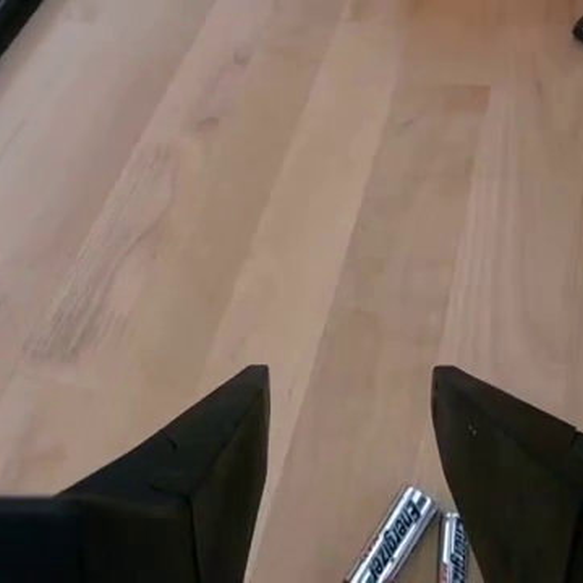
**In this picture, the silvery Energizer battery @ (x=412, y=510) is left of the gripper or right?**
right

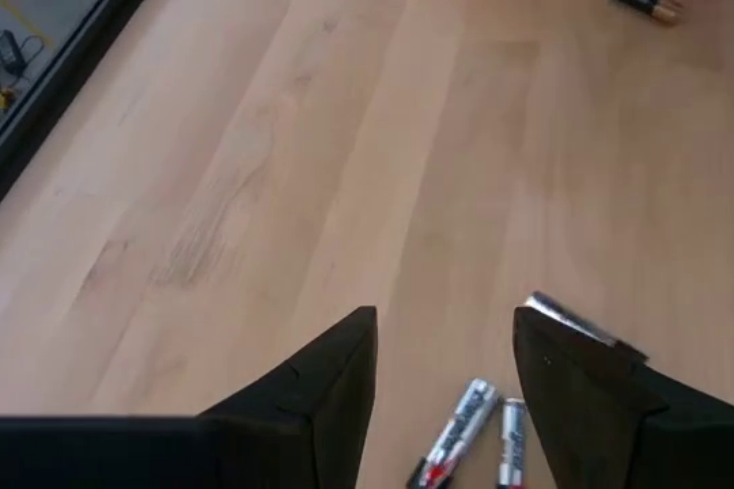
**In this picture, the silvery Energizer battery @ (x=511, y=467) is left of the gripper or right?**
right

